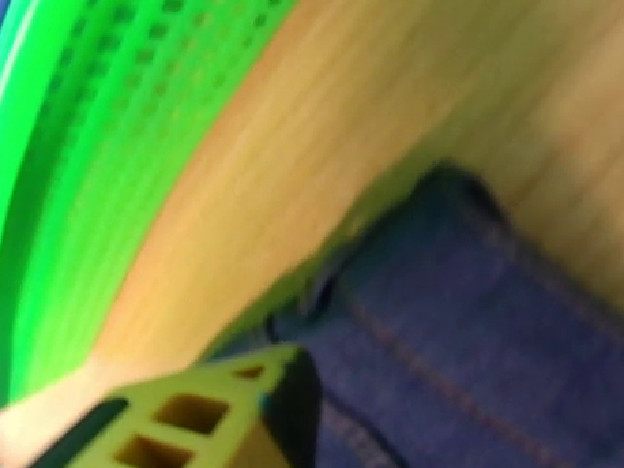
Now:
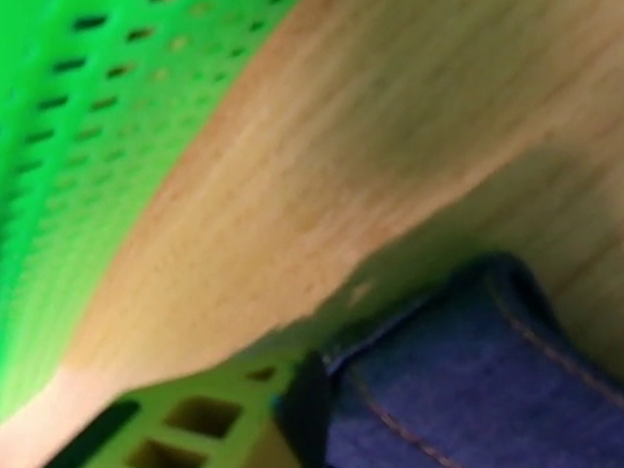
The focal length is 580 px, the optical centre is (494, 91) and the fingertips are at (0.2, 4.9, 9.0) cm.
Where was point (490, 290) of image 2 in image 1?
[452, 203]
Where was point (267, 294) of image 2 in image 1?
[280, 240]
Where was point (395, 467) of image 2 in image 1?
[374, 376]
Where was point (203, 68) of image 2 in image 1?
[235, 29]
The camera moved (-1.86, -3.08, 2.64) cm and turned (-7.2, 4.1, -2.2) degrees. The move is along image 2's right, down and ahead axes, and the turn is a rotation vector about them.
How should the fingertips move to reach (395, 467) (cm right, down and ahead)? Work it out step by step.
Same point in image 1: (374, 376)
Lens distortion: too large to triangulate
Depth by eye ≈ 9.9 cm
Right of the camera ≈ -2.1 cm
Down from the camera ≈ 7.9 cm
Offset = (right, down, depth) - fingertips = (-2.1, 7.9, 9.9) - (0.2, 4.9, 9.0) = (-2.3, 3.0, 0.9) cm
Between the fingers? no
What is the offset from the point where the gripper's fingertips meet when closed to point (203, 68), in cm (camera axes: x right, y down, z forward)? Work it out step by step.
Same point in image 1: (235, 29)
Lens distortion: small
Corrected for the turn = (235, 29) rotated by (7.2, -4.1, 2.2) degrees = (181, -61)
Shift in y = -61 - 68 = -129 px
Pixels from centre = -61 - 91 = -152 px
Depth = (focal length × move down - pixels from centre × move ahead) / shift = (580 × (-3.08) - (-152) × 2.64) / (-129) = (-1786.4 - (-401.28)) / (-129) = -1385.12 / (-129) = 10.7 cm
Right of the camera ≈ -5.9 cm
Down from the camera ≈ -0.5 cm
Offset = (right, down, depth) - fingertips = (-5.9, -0.5, 10.7) - (0.2, 4.9, 9.0) = (-6.1, -5.4, 1.7) cm
Between the fingers? no
